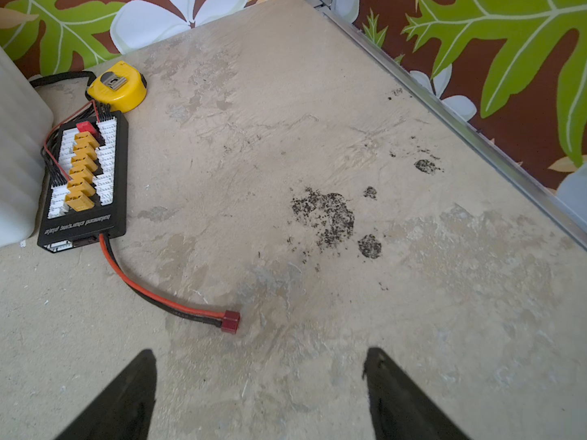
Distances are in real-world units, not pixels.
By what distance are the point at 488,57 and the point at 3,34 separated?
563mm

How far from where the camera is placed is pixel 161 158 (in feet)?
0.875

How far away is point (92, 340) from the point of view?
191 millimetres

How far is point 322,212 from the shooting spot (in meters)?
0.244

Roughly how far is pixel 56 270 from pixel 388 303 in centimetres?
27.1

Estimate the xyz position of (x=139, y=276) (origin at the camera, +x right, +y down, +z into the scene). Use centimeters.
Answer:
(-12.8, 4.4, 21.3)

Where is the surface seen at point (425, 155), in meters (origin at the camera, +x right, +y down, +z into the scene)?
(0.122, -0.058, 0.273)

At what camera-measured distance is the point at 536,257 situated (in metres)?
0.233

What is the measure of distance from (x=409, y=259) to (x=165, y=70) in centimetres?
34.4

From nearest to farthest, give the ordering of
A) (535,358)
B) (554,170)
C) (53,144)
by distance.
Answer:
1. (535,358)
2. (53,144)
3. (554,170)

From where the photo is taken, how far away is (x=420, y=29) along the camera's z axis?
35.7 centimetres

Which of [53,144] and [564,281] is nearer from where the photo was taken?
[564,281]

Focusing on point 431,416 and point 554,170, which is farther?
point 554,170

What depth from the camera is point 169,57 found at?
0.340m

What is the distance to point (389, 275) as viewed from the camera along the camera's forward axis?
0.222m

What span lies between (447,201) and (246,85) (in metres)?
0.239

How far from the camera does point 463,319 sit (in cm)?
21.1

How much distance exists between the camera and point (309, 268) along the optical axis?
22.2cm

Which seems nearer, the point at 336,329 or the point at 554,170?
the point at 336,329

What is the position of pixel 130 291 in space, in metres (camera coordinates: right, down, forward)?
(-0.133, 0.054, 0.208)

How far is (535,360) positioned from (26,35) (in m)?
0.591

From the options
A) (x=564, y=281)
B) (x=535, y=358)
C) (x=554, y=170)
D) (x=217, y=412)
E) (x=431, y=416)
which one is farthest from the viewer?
(x=554, y=170)

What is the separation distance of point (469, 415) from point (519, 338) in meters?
0.061
